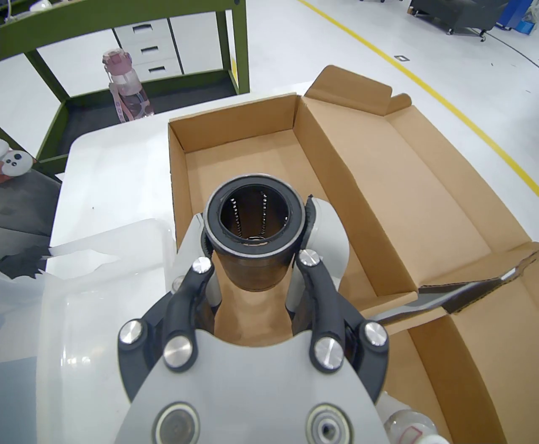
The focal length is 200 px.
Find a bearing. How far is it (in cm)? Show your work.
Pixel: (253, 269)
Endpoints: (215, 251), (304, 207)
Size in the image = √((304 - 215)² + (251 - 207)²) = 99 px
True size ≈ 5.2 cm
Depth = focal length · true size / size in the image = 200 · 5.2 / 99 = 10.5 cm
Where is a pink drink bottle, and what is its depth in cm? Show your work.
Pixel: (126, 92)
Endpoints: (109, 88), (139, 80)
Size in the image = √((139 - 109)² + (88 - 80)²) = 31 px
True size ≈ 9.8 cm
Depth = focal length · true size / size in the image = 200 · 9.8 / 31 = 63.2 cm
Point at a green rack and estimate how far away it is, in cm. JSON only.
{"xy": [126, 16], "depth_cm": 35.0}
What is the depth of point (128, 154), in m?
0.37
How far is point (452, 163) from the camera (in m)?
0.32
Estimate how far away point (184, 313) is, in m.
0.07
